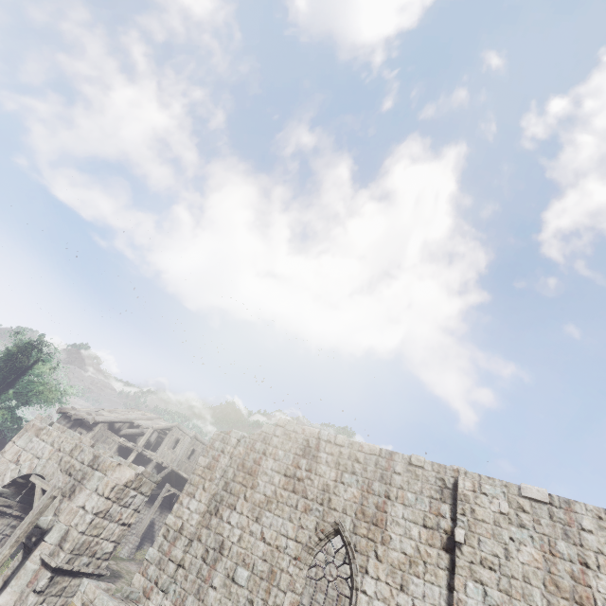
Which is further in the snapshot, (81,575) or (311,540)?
(81,575)

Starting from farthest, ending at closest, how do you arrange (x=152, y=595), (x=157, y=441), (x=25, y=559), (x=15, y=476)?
(x=157, y=441), (x=15, y=476), (x=25, y=559), (x=152, y=595)

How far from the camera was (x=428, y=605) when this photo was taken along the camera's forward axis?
8.10m

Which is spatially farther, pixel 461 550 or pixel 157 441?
pixel 157 441

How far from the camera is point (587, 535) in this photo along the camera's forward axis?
8.16 metres

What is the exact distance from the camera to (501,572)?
7.95 meters

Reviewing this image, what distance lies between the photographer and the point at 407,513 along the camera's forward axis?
9.62 m

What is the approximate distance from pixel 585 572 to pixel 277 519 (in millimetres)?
8627

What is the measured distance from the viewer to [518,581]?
26.0ft

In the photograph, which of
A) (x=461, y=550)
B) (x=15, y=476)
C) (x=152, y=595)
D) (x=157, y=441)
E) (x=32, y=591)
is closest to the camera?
(x=461, y=550)

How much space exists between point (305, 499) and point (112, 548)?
940 cm

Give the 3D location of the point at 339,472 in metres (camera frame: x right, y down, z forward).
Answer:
(1.34, 6.21, 11.14)

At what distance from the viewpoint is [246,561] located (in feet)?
32.9

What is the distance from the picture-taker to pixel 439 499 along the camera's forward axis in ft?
31.7

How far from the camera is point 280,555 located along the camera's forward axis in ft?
32.5

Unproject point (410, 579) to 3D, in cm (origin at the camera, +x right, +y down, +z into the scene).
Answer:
(304, 780, 856)

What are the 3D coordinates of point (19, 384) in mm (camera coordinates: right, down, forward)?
(-26192, 7565, 27984)

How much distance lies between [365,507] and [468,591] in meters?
3.22

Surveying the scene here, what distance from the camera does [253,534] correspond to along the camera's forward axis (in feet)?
34.5

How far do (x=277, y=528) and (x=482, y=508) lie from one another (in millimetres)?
6579

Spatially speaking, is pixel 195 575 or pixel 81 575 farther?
pixel 81 575

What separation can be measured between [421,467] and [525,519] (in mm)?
2954

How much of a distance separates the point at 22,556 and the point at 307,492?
36.9ft
